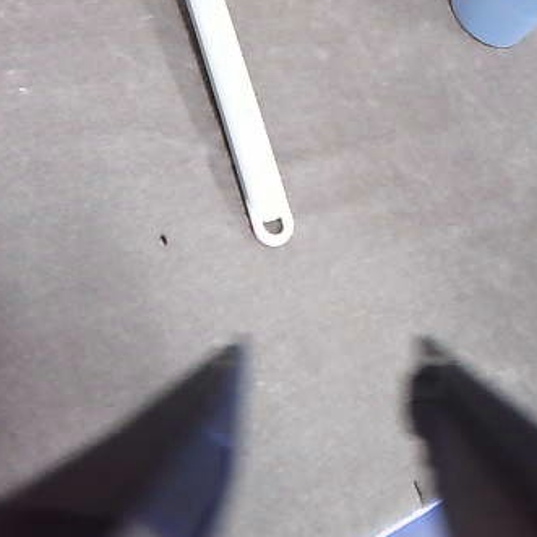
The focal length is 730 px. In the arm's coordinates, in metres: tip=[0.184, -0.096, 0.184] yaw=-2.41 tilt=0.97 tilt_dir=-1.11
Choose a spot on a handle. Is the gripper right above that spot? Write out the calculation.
Handle: pixel (270, 211)
Spot straight below the gripper: (158, 526)
Offset right in the image ~ 0.034 m
Offset up in the image ~ 0.140 m
Image right, in the arm's axes = (cos(yaw), sin(yaw)) = (cos(-2.41), sin(-2.41)) = (-0.744, -0.668)
Image up, in the arm's axes = (-sin(yaw), cos(yaw)) = (0.668, -0.744)
Move = offset right * image right + offset up * image up = 0.034 * (-0.744, -0.668) + 0.140 * (0.668, -0.744) = (0.068, -0.127) m
Goal = tip + move = (0.184, -0.096) + (0.068, -0.127) = (0.252, -0.223) m
Distance to move = sqrt(0.068**2 + (-0.127)**2) = 0.144 m
Lined up (within 0.02 m)? 0.144 >= 0.02, so no
